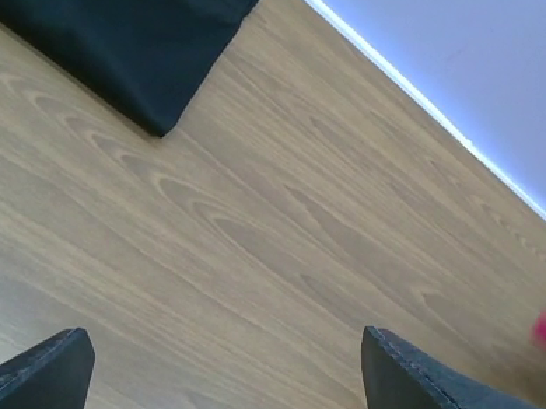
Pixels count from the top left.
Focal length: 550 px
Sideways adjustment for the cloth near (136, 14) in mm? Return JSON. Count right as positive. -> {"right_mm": -85}
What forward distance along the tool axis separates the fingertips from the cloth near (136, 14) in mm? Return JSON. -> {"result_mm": 374}
